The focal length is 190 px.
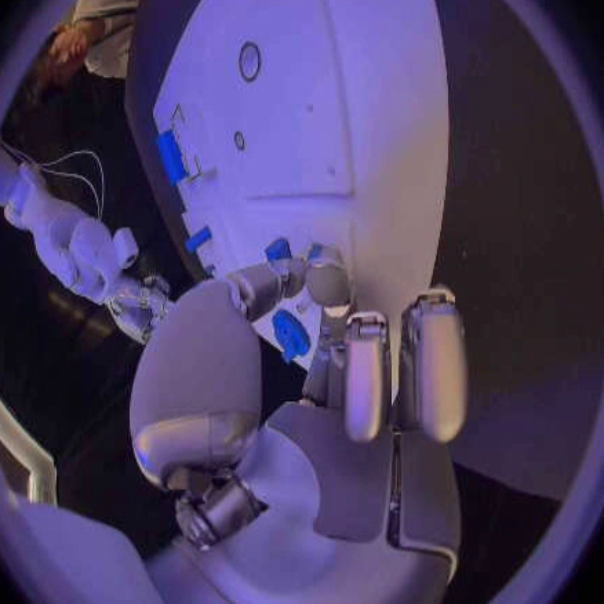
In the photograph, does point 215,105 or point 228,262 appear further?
point 228,262

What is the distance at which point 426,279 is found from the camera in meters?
0.114

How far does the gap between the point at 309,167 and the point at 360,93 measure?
5.3 centimetres

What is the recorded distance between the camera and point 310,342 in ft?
0.821

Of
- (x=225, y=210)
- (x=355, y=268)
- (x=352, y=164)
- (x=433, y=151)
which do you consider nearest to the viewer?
(x=433, y=151)

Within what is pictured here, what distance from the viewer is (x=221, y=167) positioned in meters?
0.171

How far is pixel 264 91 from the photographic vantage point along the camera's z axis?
0.101 m

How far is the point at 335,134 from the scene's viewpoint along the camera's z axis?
3.82 inches

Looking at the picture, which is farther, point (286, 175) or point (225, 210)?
point (225, 210)

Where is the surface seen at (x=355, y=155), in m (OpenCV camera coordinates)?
(0.033, -0.072, 0.101)

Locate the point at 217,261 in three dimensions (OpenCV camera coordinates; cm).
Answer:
(-13.9, -5.3, 28.8)

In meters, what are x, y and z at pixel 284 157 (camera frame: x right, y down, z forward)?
(-0.012, -0.085, 0.124)

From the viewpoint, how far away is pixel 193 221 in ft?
0.889

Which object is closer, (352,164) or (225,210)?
(352,164)

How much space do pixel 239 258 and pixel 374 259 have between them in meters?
0.176

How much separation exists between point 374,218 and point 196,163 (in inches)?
8.01

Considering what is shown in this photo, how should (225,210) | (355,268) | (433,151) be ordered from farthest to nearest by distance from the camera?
(225,210)
(355,268)
(433,151)

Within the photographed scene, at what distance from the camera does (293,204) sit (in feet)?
0.479

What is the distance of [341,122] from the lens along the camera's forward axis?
9.2 centimetres

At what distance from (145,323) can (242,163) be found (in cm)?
28.1

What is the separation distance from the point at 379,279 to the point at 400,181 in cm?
6.1

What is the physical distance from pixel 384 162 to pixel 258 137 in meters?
0.096

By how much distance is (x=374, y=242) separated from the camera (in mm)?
125
